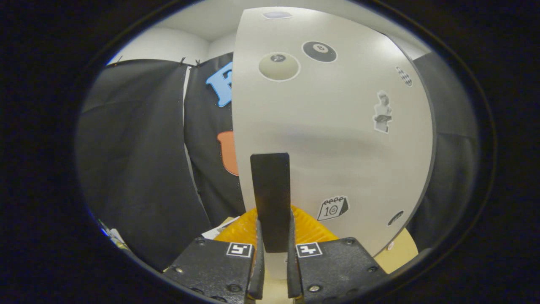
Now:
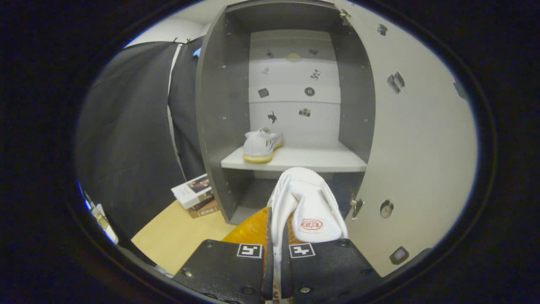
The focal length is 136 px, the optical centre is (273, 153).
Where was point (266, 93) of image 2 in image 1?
hidden
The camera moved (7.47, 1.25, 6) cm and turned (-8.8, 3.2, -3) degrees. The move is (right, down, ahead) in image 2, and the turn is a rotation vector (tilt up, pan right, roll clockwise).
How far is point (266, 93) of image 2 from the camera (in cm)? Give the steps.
In image 1: hidden, so can't triangulate
Depth ≈ 47.0 cm
